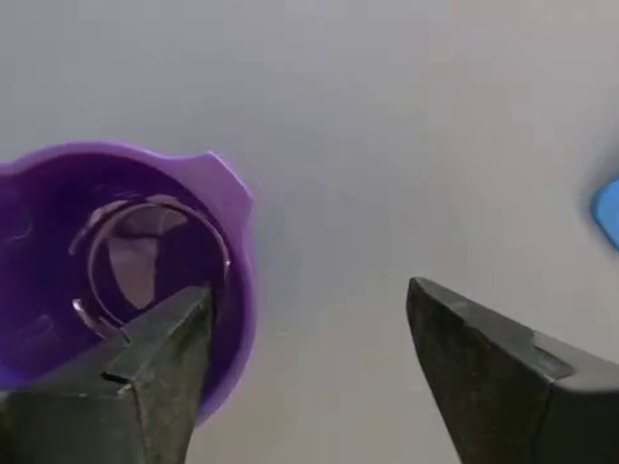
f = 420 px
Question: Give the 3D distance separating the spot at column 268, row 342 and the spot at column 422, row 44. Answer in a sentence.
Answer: A straight line from the spot at column 268, row 342 to the spot at column 422, row 44 would be 123 millimetres long.

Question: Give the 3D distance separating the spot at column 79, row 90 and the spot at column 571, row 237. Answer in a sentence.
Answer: A straight line from the spot at column 79, row 90 to the spot at column 571, row 237 would be 190 millimetres long.

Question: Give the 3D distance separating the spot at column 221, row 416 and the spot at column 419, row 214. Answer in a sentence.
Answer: A straight line from the spot at column 221, row 416 to the spot at column 419, row 214 would be 113 millimetres long.

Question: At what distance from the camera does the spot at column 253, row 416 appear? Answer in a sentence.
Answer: The distance from the camera to the spot at column 253, row 416 comes out to 167 millimetres.

